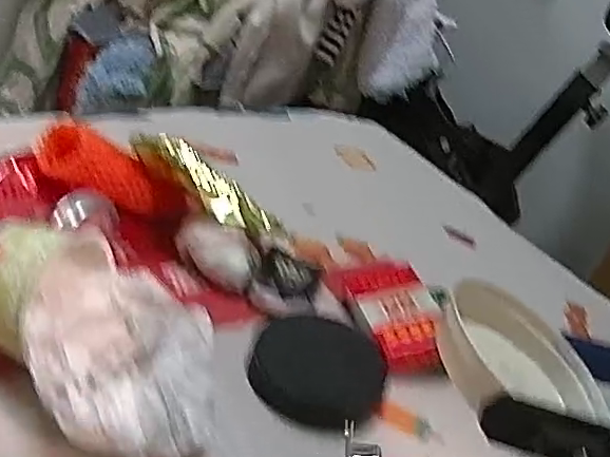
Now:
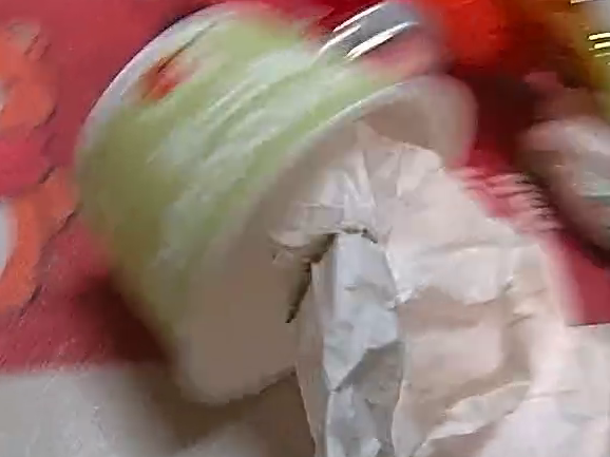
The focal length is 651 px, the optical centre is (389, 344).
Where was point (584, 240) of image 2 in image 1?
[219, 285]
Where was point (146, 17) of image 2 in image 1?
out of view
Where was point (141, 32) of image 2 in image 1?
out of view
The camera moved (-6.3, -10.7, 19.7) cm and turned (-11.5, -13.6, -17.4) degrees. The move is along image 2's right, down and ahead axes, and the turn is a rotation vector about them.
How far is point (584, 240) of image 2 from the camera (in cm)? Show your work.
Match in image 1: (219, 285)
Lens distortion: too large to triangulate
Depth ~ 26.2 cm
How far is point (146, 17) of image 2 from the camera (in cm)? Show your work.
Match in image 1: out of view, so can't triangulate
Depth ~ 22.5 cm
